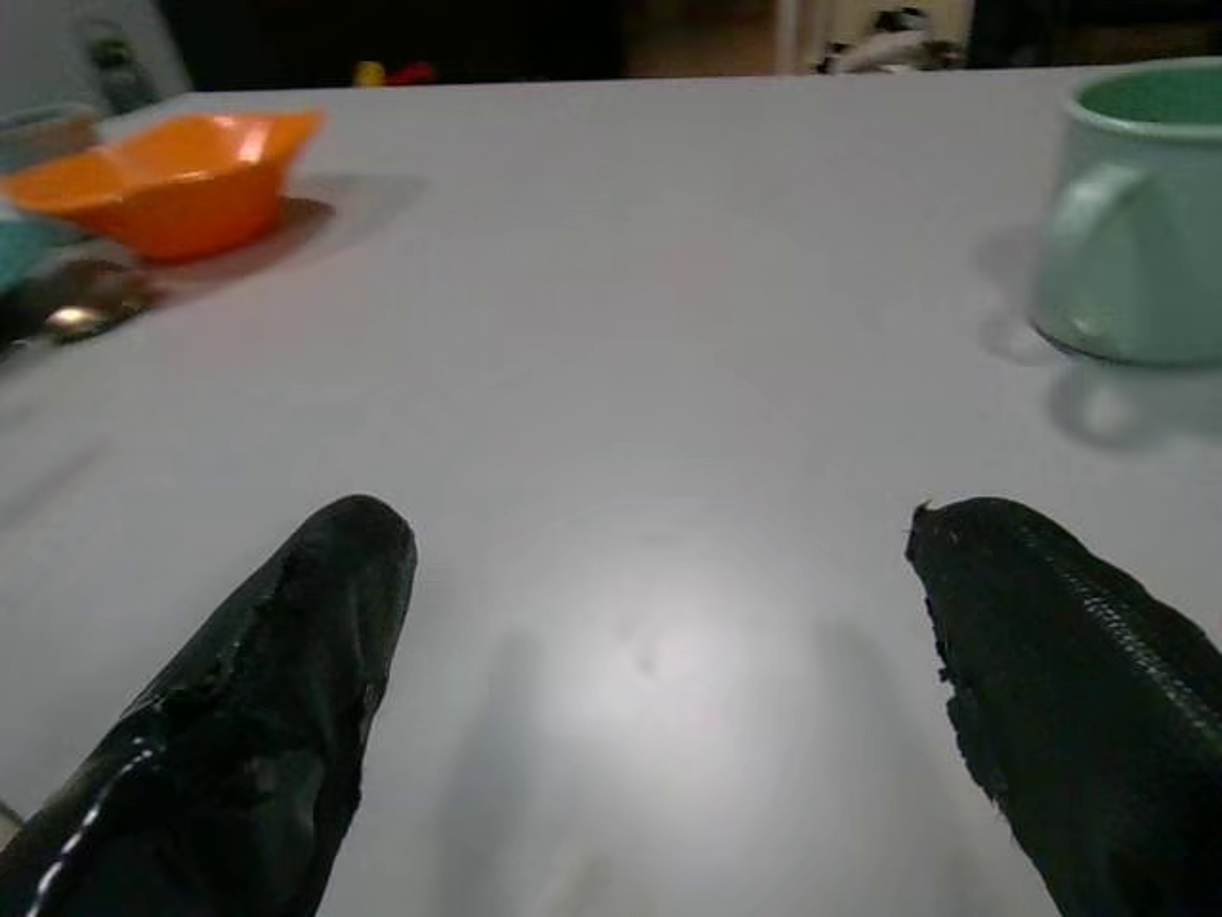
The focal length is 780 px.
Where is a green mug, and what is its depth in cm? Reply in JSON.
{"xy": [1138, 209], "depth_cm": 22.0}
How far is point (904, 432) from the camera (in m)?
0.237
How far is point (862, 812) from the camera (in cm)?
14.9
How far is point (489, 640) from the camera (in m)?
0.195
